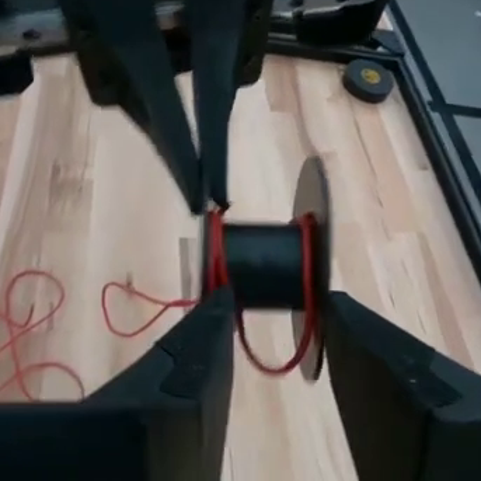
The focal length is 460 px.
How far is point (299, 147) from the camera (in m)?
0.60
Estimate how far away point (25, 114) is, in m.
0.52
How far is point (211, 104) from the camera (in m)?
0.14
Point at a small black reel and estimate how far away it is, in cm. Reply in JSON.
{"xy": [261, 244], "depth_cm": 12.6}
